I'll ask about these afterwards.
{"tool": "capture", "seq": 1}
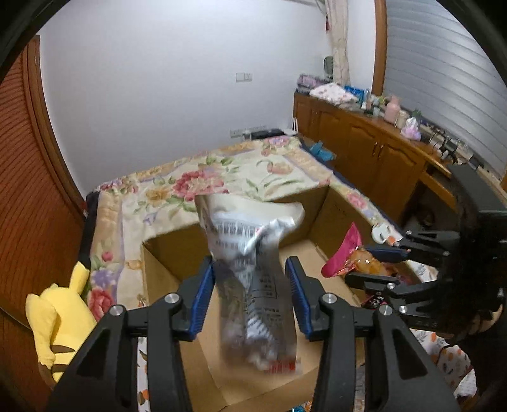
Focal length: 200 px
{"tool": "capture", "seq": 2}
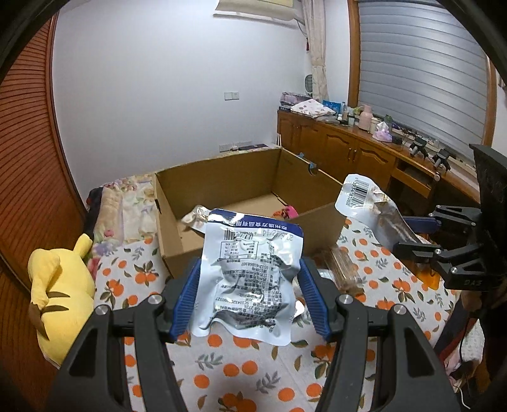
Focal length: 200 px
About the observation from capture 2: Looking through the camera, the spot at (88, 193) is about 1615 mm away.
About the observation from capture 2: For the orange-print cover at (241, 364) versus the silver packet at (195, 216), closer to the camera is the orange-print cover.
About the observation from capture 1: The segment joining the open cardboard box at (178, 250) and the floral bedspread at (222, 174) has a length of 840 mm.
